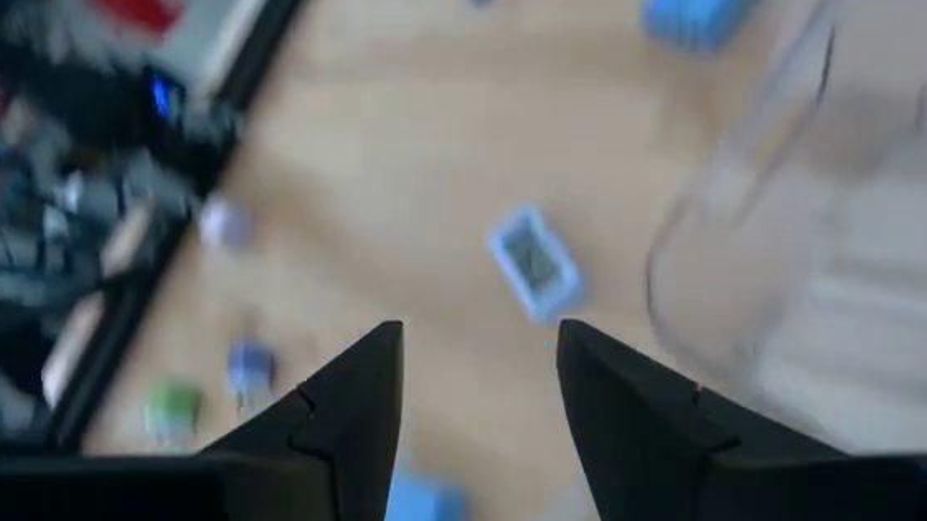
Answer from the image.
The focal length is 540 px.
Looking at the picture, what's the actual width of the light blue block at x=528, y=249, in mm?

38mm

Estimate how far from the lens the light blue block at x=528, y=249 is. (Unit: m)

0.317m

